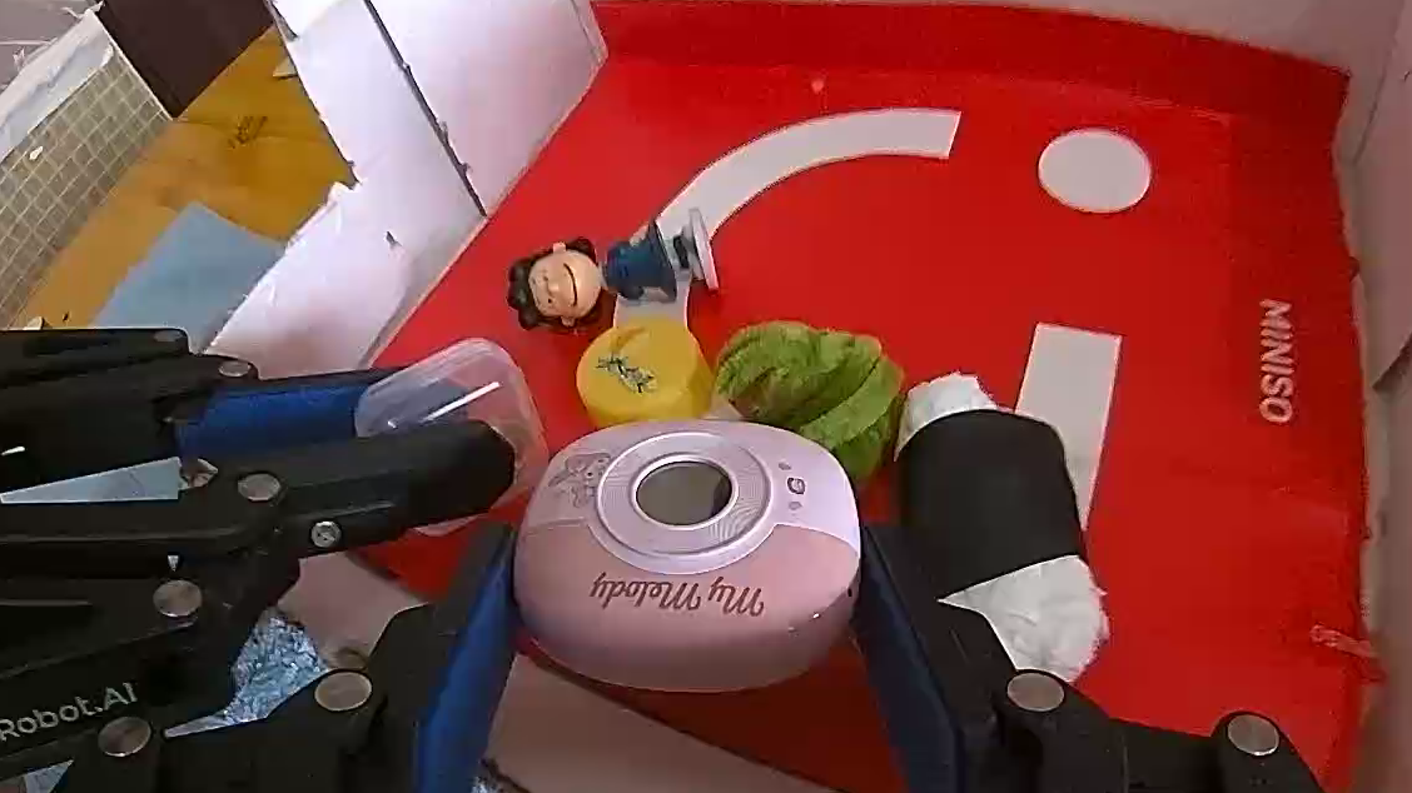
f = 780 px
<question>whats closer to the camera the yellow lid at (642,367) or the fuzzy green toy at (830,389)</question>
<answer>the fuzzy green toy</answer>
<question>Planning a pinch grasp: is the pink round case narrower than the 7 centimeters finger gap?</question>
<answer>yes</answer>
<question>what is distance of the pink round case to the camera
Give it in centimetres.</question>
<answer>10.0 centimeters</answer>
